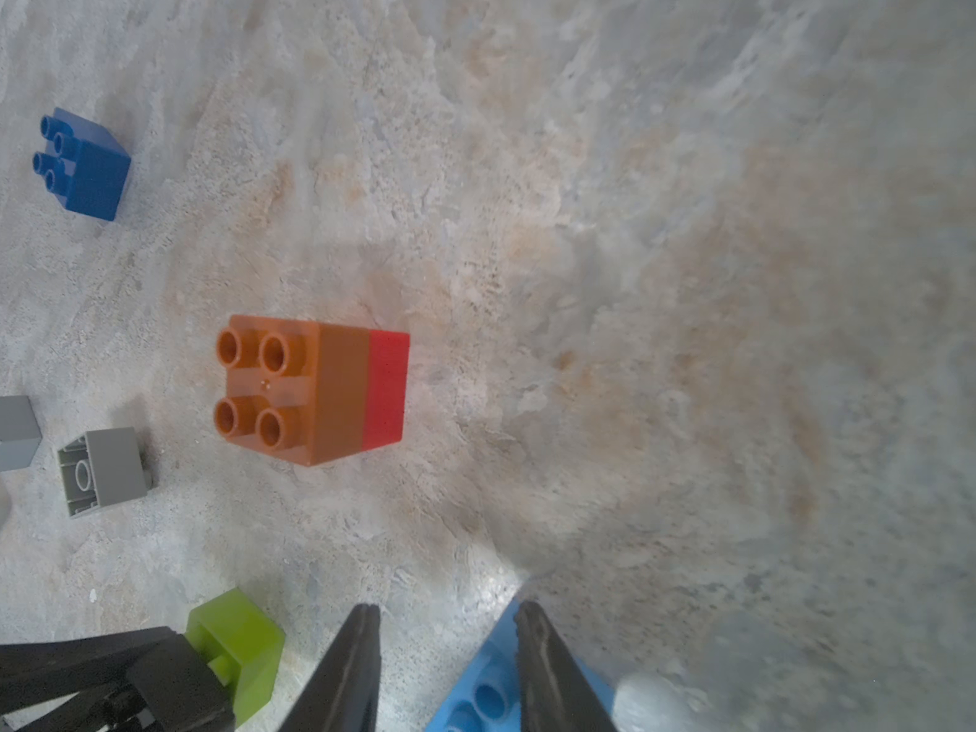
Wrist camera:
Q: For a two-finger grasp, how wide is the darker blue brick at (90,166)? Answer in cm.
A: 4.2 cm
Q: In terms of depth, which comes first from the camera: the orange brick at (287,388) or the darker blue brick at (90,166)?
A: the orange brick
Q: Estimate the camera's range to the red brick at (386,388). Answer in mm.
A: 121 mm
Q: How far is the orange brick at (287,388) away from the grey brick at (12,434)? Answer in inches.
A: 10.8 in
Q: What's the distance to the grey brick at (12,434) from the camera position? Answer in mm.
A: 255 mm
